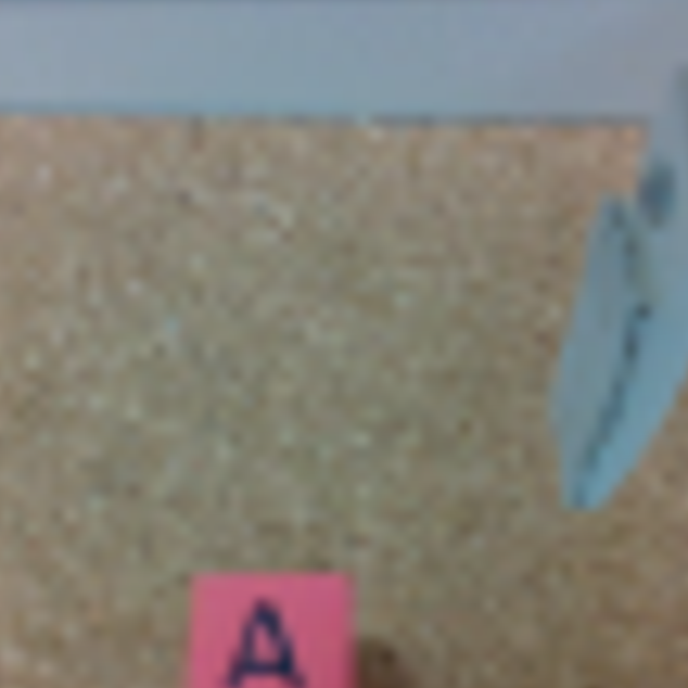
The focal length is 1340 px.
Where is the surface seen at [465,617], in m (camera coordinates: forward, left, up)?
(0.315, -0.029, -0.065)

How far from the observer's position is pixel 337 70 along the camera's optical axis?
41.7 centimetres

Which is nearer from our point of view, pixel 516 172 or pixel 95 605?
pixel 95 605

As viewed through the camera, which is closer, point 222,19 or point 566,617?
point 566,617

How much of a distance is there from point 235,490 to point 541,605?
82 millimetres

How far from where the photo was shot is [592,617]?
31.4 centimetres

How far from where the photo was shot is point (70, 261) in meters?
0.391

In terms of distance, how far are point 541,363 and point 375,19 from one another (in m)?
0.122

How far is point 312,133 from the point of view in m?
0.418

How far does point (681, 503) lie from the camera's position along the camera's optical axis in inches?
13.08

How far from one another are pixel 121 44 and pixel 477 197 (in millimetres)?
120

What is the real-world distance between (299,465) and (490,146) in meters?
0.126

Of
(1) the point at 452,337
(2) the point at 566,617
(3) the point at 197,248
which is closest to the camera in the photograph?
(2) the point at 566,617

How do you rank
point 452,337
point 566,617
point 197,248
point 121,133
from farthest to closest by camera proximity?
1. point 121,133
2. point 197,248
3. point 452,337
4. point 566,617

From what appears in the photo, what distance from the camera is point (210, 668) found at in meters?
0.272

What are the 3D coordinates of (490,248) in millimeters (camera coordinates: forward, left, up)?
(387, -42, 27)

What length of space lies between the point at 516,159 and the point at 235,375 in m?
0.112

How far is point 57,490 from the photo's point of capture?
13.49 inches

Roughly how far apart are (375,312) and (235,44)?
0.333 ft

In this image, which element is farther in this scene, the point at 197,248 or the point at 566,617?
the point at 197,248

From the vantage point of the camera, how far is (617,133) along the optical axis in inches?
16.26

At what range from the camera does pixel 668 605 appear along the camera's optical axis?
12.42 inches

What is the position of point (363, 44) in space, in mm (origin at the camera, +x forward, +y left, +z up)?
(413, -6, 90)
